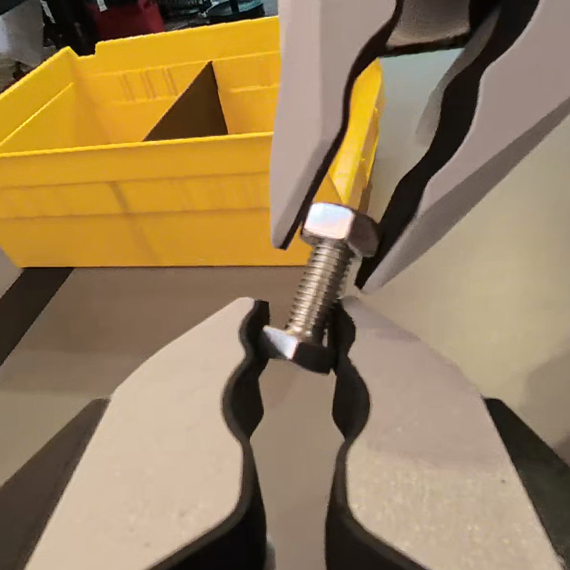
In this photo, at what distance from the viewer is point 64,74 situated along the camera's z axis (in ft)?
1.706

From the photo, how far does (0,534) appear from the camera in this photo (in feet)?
0.219

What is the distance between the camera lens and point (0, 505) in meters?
0.071

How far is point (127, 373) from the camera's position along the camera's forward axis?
1.058 feet

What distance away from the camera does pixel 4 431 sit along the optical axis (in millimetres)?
307

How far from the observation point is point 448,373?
0.318 feet

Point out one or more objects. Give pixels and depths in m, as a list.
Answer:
- hex nut (340, 228): 0.110 m
- steel bolt (316, 285): 0.112 m
- yellow bin (109, 195): 0.354 m

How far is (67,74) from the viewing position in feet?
1.722

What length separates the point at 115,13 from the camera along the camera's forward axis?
3257 millimetres
